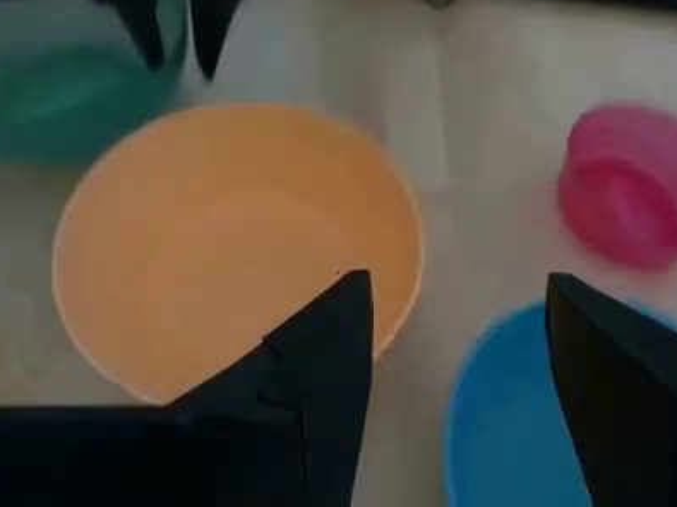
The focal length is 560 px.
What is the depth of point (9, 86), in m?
0.371
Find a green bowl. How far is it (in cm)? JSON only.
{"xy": [14, 72], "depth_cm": 37.7}
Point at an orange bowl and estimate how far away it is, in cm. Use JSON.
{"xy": [244, 201], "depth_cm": 34.2}
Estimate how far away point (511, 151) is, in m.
0.413
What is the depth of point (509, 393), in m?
0.276
